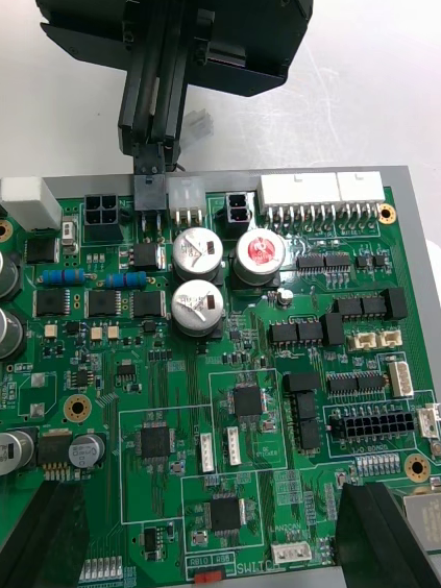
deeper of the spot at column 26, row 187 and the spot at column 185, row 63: spot at column 185, row 63
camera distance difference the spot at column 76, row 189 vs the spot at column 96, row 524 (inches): 1.3
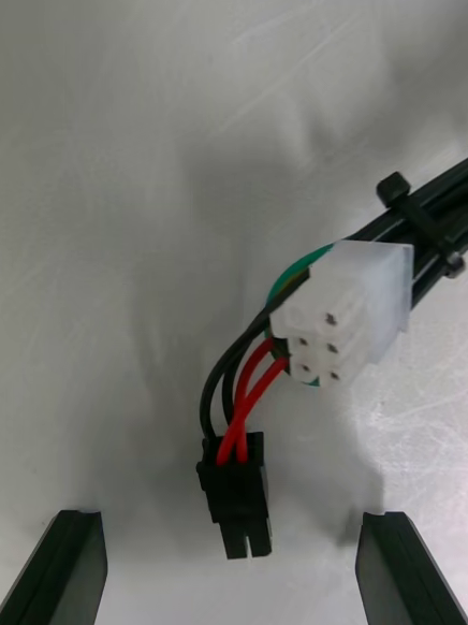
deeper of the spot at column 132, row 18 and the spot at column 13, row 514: spot at column 13, row 514
